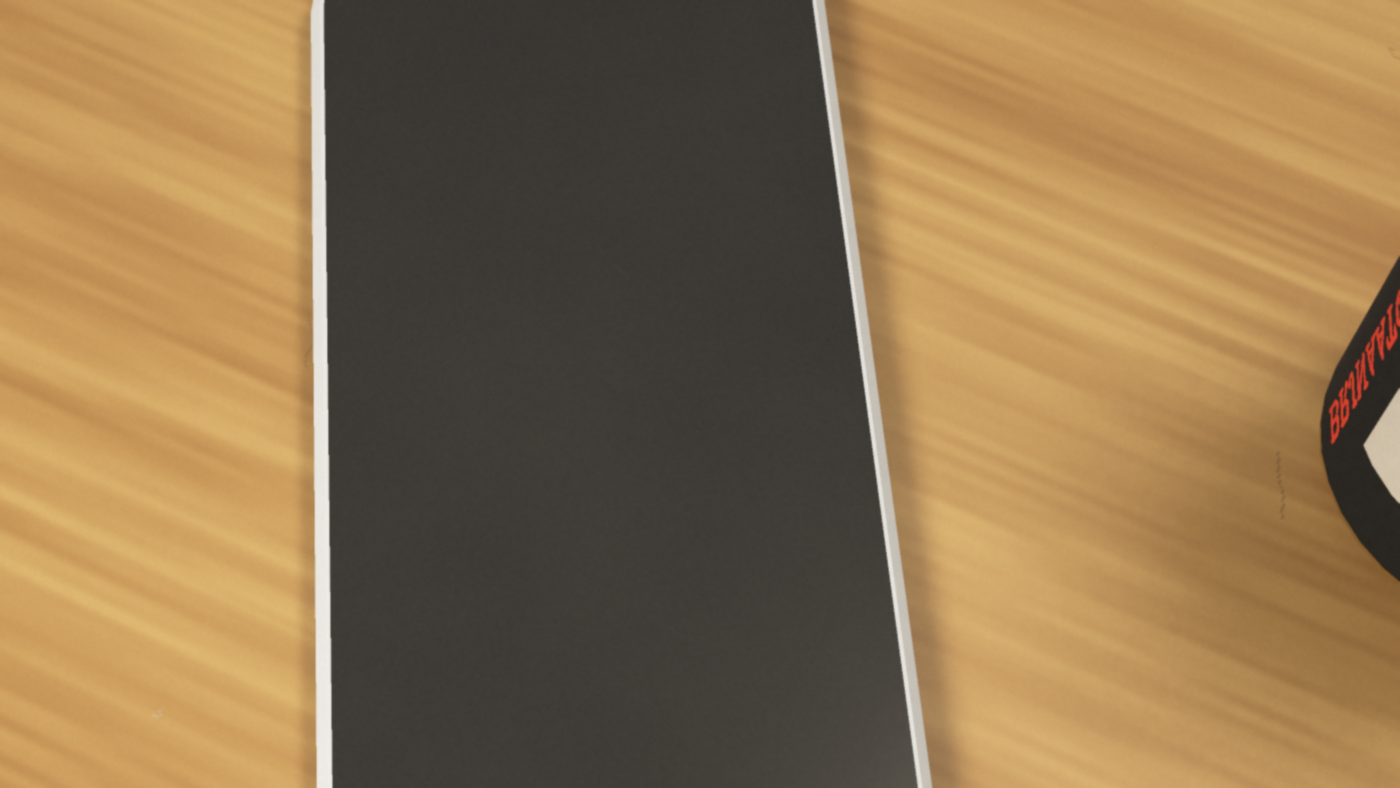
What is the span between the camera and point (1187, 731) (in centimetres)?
30.2

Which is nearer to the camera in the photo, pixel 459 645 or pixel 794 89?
pixel 459 645

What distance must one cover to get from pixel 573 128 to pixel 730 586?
0.07 m

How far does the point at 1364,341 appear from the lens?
301 mm

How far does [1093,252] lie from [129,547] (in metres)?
0.14

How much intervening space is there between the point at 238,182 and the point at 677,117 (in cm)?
6.5

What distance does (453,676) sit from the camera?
294 millimetres

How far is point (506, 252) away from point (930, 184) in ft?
0.21

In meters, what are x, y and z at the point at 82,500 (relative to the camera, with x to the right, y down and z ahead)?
(-0.083, 0.014, 0.312)

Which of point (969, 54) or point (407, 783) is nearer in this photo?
point (407, 783)

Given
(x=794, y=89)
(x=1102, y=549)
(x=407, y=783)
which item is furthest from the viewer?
(x=794, y=89)

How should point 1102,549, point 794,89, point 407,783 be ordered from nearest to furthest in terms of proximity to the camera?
1. point 407,783
2. point 1102,549
3. point 794,89

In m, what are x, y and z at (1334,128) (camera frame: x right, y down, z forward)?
(0.095, -0.040, 0.348)

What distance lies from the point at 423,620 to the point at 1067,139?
12.2 cm

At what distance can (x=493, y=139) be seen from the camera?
0.33 m

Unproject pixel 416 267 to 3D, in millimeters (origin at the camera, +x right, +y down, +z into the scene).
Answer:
(-39, -18, 322)

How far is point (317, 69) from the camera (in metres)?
0.34

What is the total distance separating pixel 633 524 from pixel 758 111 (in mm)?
68

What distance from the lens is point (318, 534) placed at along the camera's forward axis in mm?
303

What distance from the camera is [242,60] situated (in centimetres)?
34.7

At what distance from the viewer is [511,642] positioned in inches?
11.65

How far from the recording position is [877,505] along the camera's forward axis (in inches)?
12.08
